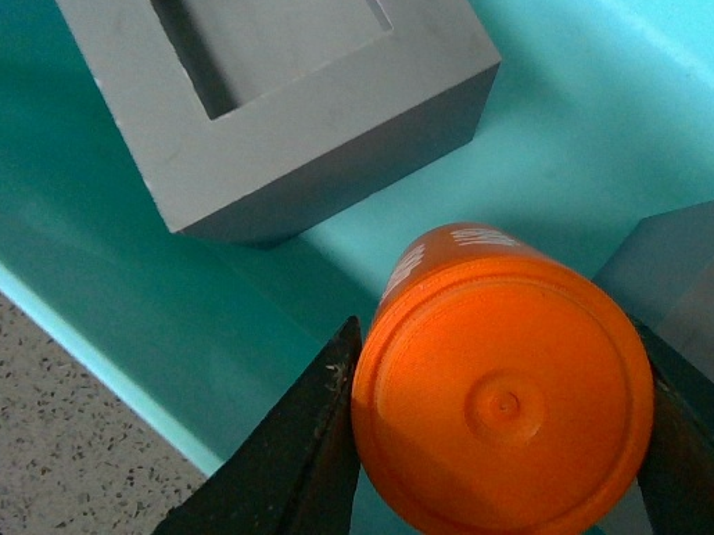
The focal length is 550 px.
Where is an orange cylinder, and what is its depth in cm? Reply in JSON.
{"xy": [503, 392], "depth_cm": 7.9}
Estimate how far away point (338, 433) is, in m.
0.076
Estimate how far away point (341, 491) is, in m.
0.081
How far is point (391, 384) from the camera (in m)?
0.079
